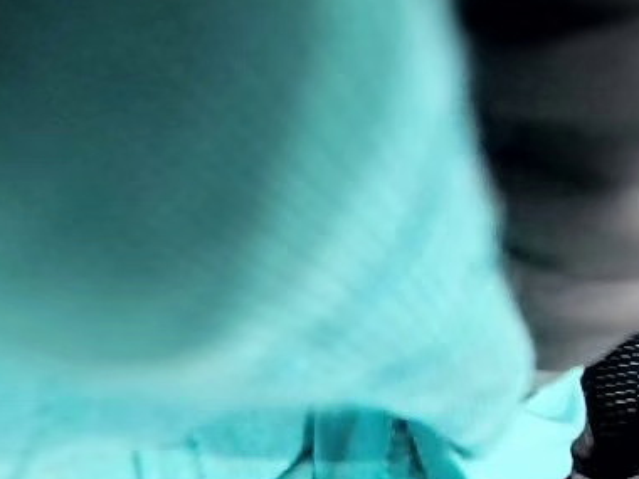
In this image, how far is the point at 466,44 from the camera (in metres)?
0.093

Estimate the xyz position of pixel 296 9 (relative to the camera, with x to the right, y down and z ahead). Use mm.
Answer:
(-2, -21, 51)

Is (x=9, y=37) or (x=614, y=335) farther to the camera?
(x=614, y=335)

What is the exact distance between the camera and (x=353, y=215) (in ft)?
0.348

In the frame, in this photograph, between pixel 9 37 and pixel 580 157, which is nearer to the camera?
pixel 9 37

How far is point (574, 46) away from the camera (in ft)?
0.240

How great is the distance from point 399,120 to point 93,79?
57 millimetres

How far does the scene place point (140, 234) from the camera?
7.0cm

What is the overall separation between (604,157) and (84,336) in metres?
0.073

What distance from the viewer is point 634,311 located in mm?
85

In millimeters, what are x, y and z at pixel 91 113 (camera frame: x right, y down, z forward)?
(-36, -20, 84)

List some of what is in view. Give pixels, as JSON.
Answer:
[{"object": "teal cloth", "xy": [137, 294]}]

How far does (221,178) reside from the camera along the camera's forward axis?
0.293 feet

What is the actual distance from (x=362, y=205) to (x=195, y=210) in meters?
0.037

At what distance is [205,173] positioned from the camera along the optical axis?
0.088 m

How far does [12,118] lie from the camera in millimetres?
82

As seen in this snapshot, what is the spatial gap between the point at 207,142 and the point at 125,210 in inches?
0.72
